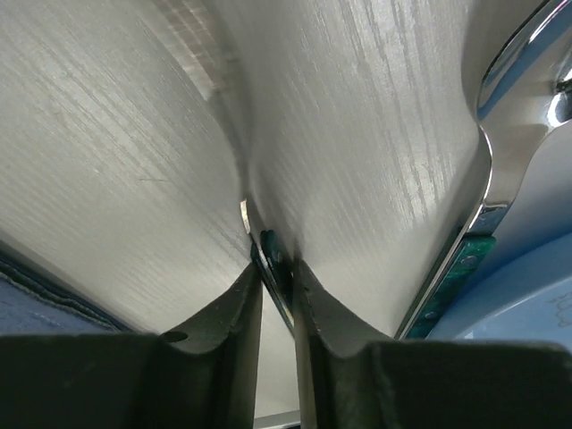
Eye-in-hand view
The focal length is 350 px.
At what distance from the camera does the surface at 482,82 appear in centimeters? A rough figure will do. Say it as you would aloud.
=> nine centimetres
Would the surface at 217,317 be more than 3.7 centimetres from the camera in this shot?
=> yes
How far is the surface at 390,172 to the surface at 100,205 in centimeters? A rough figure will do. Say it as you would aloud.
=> ten centimetres
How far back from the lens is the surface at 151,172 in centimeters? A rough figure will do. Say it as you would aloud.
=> eleven centimetres
